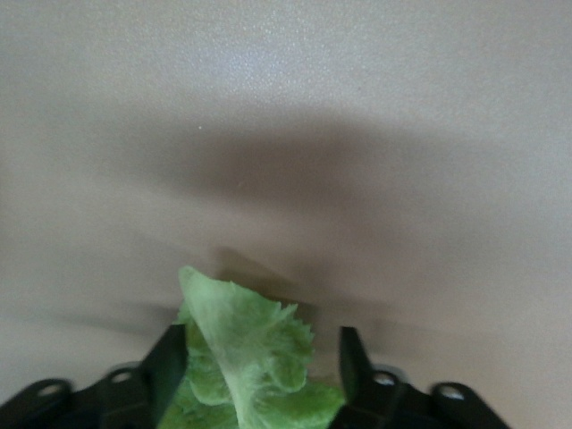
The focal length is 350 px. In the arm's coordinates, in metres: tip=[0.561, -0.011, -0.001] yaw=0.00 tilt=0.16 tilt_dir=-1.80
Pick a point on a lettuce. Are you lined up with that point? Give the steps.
Lettuce: pixel (245, 382)
Going straight down, the gripper lands at: (265, 341)
Gap right in the image ≈ -0.007 m
Gap up in the image ≈ -0.007 m
Image right, in the arm's axes = (cos(yaw), sin(yaw)) = (cos(0.00), sin(0.00)) = (1.000, 0.000)
Image up, in the arm's axes = (-sin(yaw), cos(yaw)) = (0.000, 1.000)
Move = gap right × image right + gap up × image up = -0.007 × (1.000, 0.000) + (-0.007) × (0.000, 1.000) = (-0.007, -0.007) m
Target = tip + move = (0.561, -0.011) + (-0.007, -0.007) = (0.554, -0.018) m
Length of the move = √((-0.007)² + (-0.007)²) = 0.010 m
Lined up (within 0.02 m)? 0.010 < 0.02, so yes
